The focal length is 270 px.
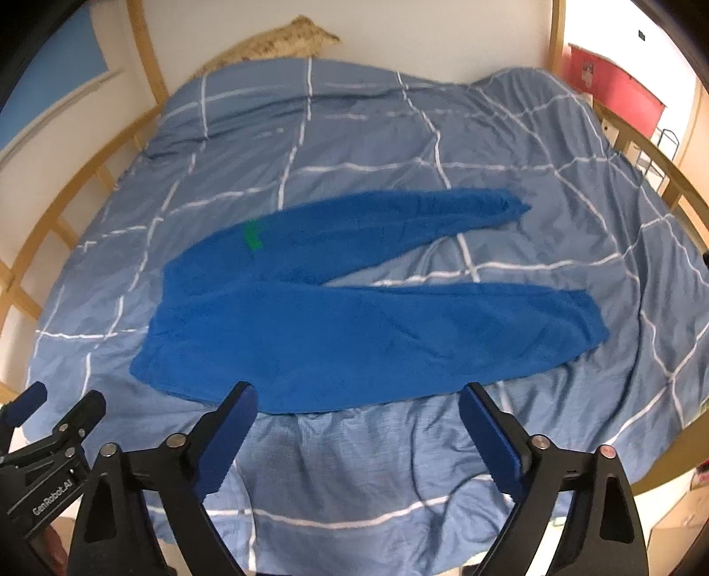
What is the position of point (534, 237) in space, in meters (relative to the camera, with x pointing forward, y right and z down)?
(0.372, 0.289, -0.110)

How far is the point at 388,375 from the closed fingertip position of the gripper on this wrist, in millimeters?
156

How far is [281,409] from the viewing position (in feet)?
0.837

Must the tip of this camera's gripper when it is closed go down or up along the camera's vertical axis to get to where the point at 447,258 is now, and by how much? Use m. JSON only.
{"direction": "up", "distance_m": 0.101}

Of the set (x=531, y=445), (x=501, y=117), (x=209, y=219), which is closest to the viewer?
(x=531, y=445)

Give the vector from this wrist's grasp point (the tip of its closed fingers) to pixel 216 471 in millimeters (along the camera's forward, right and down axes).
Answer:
(-63, -46, 16)

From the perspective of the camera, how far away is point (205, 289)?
365 mm

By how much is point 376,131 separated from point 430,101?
0.365 meters

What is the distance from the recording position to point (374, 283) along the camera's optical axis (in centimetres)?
35.4

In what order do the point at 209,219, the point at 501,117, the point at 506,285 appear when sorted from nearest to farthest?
1. the point at 506,285
2. the point at 209,219
3. the point at 501,117

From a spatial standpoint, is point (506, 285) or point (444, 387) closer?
point (444, 387)

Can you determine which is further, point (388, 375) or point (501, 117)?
point (501, 117)

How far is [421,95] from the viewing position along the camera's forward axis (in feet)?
2.358

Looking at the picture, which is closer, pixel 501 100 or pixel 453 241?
pixel 453 241

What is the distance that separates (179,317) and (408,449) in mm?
342

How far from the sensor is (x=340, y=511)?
196 mm

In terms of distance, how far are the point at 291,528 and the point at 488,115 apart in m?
0.985

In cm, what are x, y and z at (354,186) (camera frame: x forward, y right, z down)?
(46.2, -0.7, -21.3)

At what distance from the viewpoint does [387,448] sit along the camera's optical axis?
234 mm

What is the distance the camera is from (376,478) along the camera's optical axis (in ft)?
0.710

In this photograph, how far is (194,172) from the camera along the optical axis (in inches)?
21.63

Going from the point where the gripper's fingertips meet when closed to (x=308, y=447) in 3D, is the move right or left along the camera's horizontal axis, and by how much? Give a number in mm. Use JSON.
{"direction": "left", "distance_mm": 49}

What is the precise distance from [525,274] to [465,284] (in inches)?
4.10

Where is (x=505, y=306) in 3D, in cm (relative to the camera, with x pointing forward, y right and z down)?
(30.3, 18.2, 0.3)

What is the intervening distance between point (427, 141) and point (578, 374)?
20.87 inches

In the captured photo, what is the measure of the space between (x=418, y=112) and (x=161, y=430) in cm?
88.1

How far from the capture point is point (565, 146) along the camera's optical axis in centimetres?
48.2
